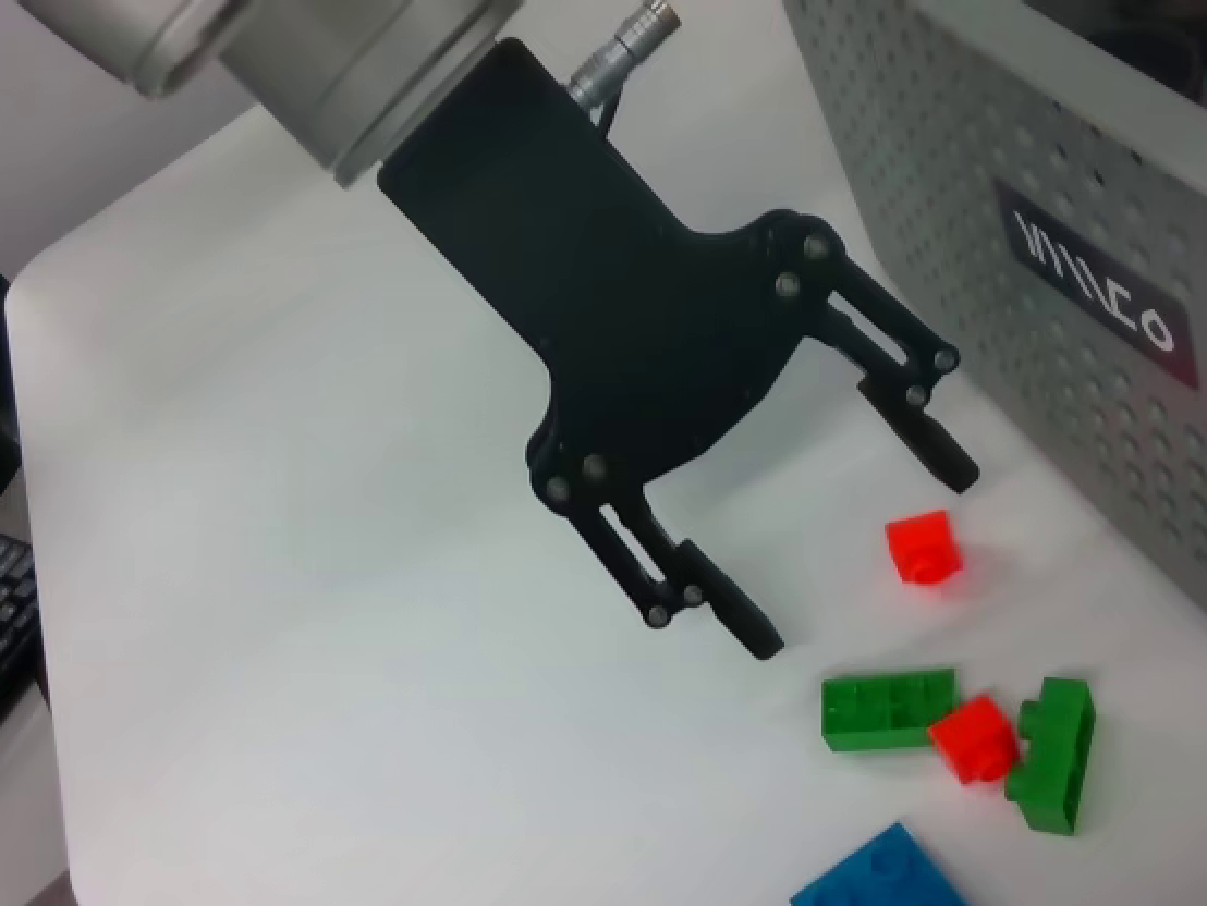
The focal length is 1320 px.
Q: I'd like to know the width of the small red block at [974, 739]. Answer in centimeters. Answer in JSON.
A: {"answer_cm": 1.6}
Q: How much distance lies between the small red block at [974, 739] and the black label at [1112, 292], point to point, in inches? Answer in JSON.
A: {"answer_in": 4.2}
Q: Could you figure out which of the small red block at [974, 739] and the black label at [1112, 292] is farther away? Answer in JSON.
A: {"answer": "small red block"}
